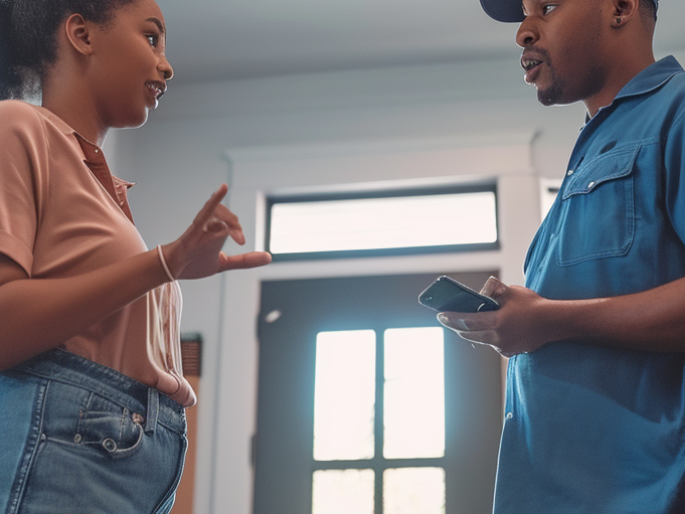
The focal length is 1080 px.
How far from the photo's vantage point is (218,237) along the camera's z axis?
1.07 meters

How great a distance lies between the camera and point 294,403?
4.01 meters

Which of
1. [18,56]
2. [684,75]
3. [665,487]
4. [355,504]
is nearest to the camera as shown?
[665,487]

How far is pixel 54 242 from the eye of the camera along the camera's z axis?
1097 millimetres

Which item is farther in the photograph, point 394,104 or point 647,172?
point 394,104

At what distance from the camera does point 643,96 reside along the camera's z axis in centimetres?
121

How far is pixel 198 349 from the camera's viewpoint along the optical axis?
4.12 m

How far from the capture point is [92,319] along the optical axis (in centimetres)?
103

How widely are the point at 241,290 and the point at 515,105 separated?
4.25 feet

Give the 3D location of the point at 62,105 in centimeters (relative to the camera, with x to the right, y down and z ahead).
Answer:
(-34, -18, 132)

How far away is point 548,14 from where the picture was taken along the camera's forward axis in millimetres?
1363

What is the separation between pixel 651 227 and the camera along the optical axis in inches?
42.8

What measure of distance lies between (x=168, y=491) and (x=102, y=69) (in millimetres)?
540

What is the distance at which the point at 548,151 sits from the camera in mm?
4164

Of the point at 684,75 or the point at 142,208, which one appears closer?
the point at 684,75

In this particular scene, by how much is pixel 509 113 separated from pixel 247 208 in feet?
3.61

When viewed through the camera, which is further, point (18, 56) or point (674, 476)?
point (18, 56)

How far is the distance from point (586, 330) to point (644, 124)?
0.25 metres

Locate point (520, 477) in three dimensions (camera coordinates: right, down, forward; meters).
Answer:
(0.18, 0.22, 1.06)

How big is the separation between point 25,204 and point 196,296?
3.17 m

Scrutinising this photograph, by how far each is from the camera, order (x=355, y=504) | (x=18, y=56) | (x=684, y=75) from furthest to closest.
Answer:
1. (x=355, y=504)
2. (x=18, y=56)
3. (x=684, y=75)

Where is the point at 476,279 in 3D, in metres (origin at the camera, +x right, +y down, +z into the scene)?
(0.50, 0.08, 4.06)

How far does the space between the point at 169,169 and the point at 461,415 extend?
1.59 m
